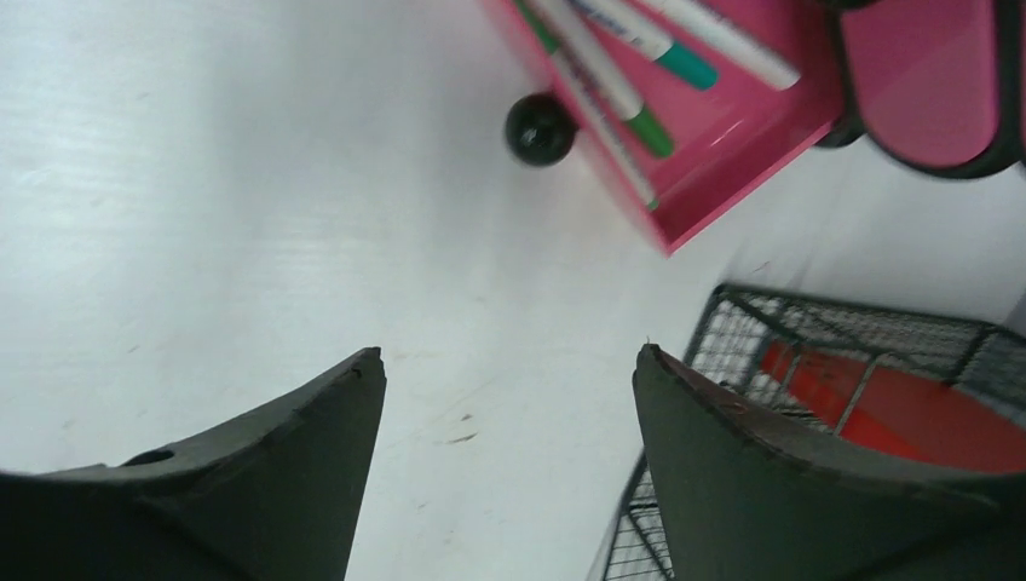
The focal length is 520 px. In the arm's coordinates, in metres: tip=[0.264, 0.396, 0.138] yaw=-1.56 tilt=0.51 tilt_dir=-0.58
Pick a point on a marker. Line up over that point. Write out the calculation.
Marker: at (672, 57)
Going straight down, the gripper lands at: (437, 226)
Gap right in the image ≈ 0.103 m
Gap up in the image ≈ 0.074 m
Image right, in the arm's axes = (cos(yaw), sin(yaw)) = (cos(-1.56), sin(-1.56)) = (0.011, -1.000)
Image up, in the arm's axes = (-sin(yaw), cos(yaw)) = (1.000, 0.011)
Move = gap right × image right + gap up × image up = 0.103 × (0.011, -1.000) + 0.074 × (1.000, 0.011) = (0.075, -0.102) m
Goal = tip + move = (0.264, 0.396) + (0.075, -0.102) = (0.339, 0.294) m
Length of the move = √(0.075² + (-0.102)²) = 0.127 m
Lined up to begin with (within 0.02 m)? 0.127 ≥ 0.02, so no
